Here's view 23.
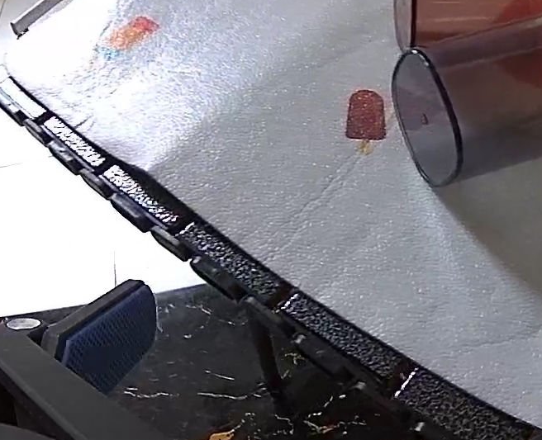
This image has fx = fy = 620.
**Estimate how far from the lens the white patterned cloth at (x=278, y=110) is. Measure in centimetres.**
32.4 cm

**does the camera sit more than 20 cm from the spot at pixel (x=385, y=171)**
yes

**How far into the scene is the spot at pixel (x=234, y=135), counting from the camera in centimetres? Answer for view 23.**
31.5 cm

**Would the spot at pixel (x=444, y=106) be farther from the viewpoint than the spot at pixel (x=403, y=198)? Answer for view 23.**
no

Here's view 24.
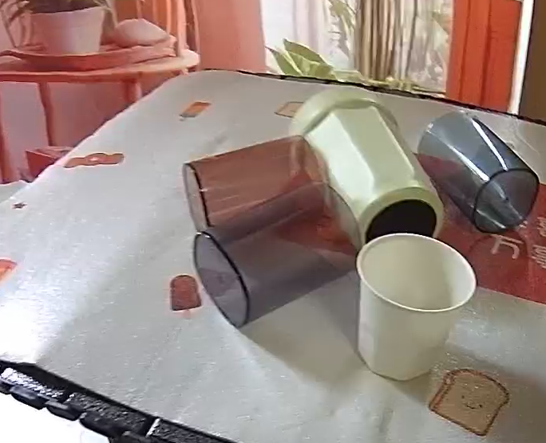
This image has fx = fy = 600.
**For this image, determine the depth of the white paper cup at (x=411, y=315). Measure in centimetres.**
30.0 cm

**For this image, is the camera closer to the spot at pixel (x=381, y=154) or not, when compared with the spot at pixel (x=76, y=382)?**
no

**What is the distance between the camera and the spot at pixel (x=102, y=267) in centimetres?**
44.2 cm

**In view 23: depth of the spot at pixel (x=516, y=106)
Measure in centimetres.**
25.2 cm

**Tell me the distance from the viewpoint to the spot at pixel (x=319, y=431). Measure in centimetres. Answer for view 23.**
71.5 cm

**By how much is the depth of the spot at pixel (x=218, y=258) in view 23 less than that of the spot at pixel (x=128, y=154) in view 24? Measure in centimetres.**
32.5 cm

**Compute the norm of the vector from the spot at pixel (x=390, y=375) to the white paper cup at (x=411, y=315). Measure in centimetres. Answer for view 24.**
5.8 cm

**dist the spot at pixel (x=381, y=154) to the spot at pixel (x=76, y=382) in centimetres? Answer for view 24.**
25.9 cm

